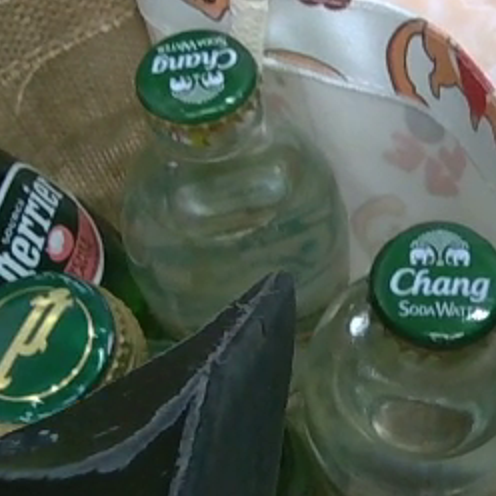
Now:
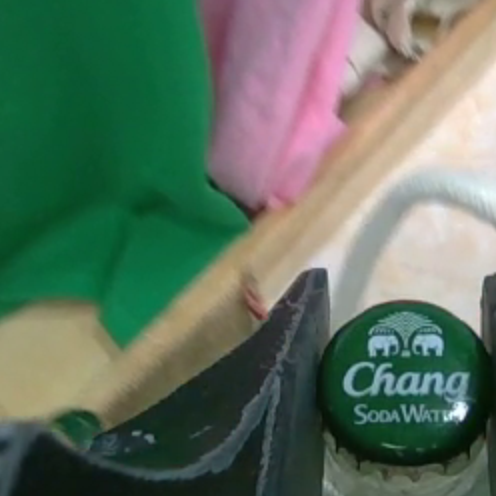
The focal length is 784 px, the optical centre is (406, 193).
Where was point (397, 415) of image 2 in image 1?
moved
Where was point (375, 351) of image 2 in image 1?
moved
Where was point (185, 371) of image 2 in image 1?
[38, 40]
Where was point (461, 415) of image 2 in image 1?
moved
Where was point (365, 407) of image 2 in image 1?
moved
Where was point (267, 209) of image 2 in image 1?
out of view
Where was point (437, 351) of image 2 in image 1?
moved
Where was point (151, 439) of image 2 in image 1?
on the gripper
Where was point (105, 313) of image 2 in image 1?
out of view
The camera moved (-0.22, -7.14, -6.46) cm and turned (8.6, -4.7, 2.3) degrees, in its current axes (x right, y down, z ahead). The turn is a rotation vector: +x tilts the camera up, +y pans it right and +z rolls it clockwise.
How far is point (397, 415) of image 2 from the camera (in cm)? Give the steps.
Match in image 1: it moved, so can't triangulate
Estimated depth ~ 11.0 cm
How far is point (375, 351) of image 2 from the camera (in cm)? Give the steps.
Match in image 1: it moved, so can't triangulate
Estimated depth ~ 11.5 cm
